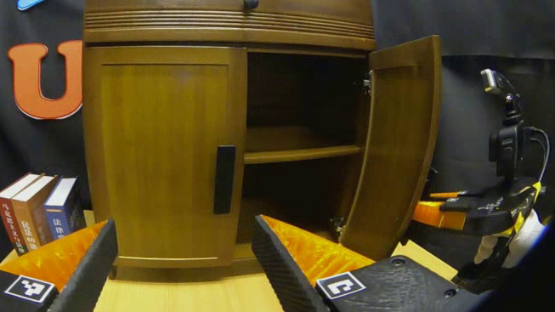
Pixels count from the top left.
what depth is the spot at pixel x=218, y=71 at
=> 39 cm
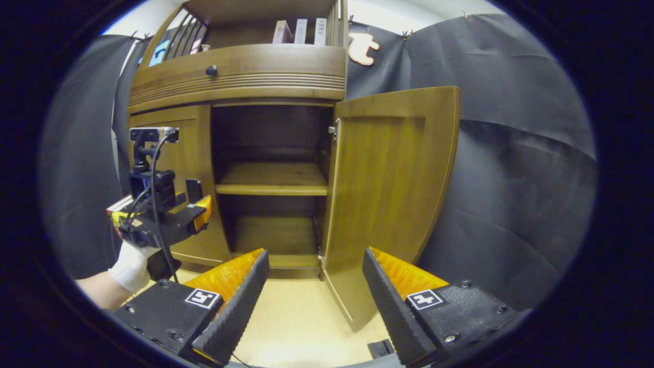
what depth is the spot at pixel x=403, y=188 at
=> 20 cm
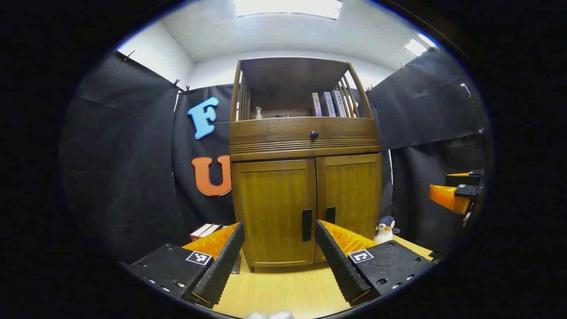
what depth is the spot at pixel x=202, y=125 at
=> 83 cm
